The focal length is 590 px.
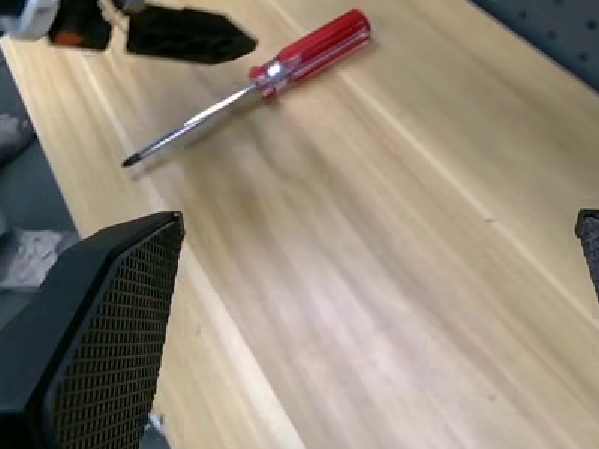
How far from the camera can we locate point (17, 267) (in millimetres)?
1212

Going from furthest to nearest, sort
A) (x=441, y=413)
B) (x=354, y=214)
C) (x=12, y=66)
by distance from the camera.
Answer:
(x=12, y=66)
(x=354, y=214)
(x=441, y=413)

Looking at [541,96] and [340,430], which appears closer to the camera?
[340,430]

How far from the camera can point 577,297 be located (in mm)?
279

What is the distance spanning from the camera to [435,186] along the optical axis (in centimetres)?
32.6

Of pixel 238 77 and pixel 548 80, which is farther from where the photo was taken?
pixel 238 77

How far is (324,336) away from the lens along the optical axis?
30.0 cm

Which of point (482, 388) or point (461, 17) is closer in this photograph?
point (482, 388)

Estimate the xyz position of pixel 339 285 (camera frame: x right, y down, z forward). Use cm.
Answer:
(2.1, 3.1, 31.2)

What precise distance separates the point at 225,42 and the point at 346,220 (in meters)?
0.116

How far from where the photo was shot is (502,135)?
1.089 feet

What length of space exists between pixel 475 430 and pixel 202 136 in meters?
0.236

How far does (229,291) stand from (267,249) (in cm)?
3.0

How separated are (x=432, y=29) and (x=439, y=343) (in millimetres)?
213

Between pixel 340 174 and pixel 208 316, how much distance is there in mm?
109

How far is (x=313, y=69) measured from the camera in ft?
1.259

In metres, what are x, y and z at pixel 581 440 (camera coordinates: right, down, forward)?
(0.119, 0.091, 0.251)

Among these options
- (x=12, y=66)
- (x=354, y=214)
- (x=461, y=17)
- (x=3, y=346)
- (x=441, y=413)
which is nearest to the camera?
(x=3, y=346)

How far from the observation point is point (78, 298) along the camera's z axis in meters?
0.072

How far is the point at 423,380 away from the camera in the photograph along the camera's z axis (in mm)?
279

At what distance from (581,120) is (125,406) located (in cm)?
31.7

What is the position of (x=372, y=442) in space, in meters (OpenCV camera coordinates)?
(0.033, 0.097, 0.272)

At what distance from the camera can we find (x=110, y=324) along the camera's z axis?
0.244ft
